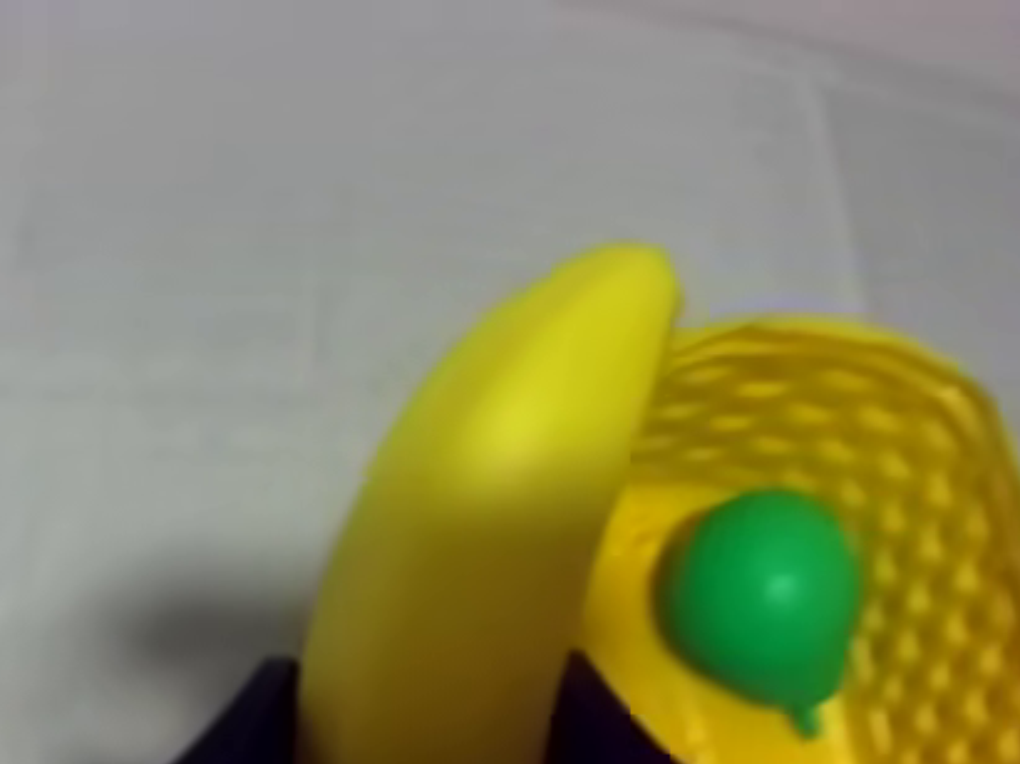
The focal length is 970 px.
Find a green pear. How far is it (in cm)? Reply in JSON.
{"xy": [760, 591], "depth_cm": 28.8}
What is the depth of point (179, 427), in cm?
33.2
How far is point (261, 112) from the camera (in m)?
0.38
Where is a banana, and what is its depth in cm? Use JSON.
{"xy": [492, 497], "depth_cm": 10.5}
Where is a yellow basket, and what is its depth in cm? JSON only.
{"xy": [964, 646], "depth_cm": 28.3}
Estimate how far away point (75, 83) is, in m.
0.37
